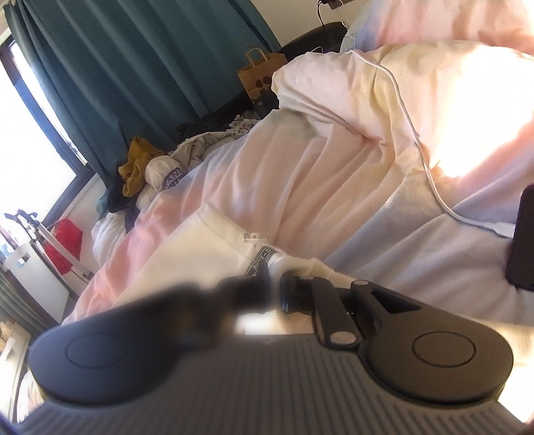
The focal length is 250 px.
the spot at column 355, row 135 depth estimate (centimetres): 31.8
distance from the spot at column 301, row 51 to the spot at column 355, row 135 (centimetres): 111.2
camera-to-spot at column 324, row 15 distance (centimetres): 101.3
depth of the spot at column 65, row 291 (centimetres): 84.9
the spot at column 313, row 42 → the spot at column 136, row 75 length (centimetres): 101.0
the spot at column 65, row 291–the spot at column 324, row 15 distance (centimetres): 193.8
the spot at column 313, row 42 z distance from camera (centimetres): 107.3
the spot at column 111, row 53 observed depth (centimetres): 100.7
